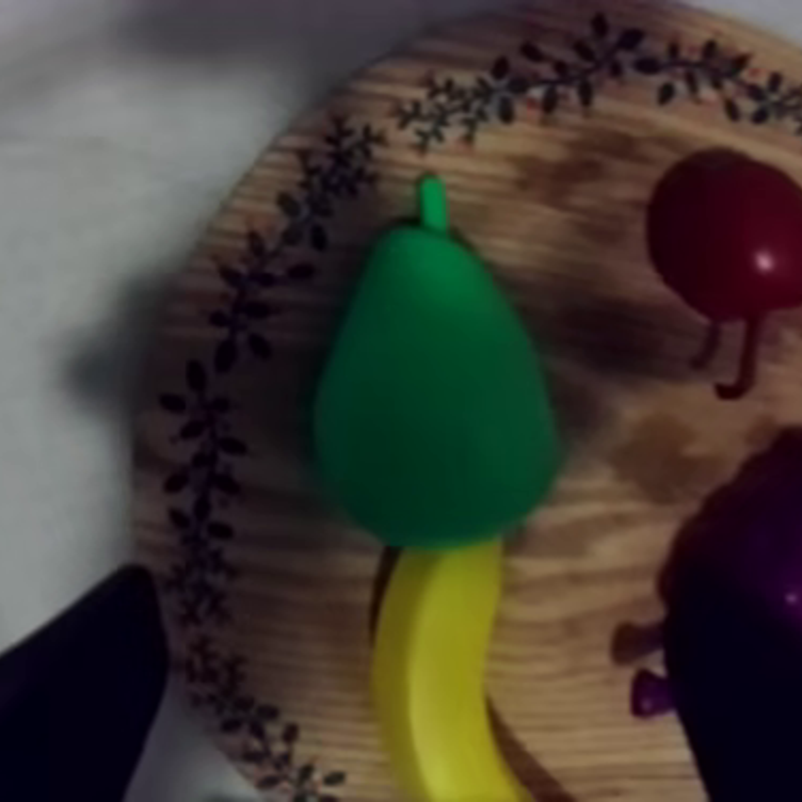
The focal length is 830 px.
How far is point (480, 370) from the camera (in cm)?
19.4
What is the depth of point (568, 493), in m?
0.25
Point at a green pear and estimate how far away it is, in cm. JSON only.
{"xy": [434, 406], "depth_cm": 19.4}
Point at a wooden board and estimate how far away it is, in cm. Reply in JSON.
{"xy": [242, 323], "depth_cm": 21.9}
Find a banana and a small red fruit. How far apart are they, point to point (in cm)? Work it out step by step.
Banana: at (434, 685), depth ≈ 21.5 cm
Small red fruit: at (739, 231), depth ≈ 20.2 cm
Offset across the image ≈ 14.4 cm
Depth offset = 21.5 - 20.2 = 1.3 cm
Distance = sqrt(offset across the image^2 + depth offset^2) = sqrt(14.4^2 + 1.3^2) = 14.5 cm
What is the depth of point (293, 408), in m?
0.23
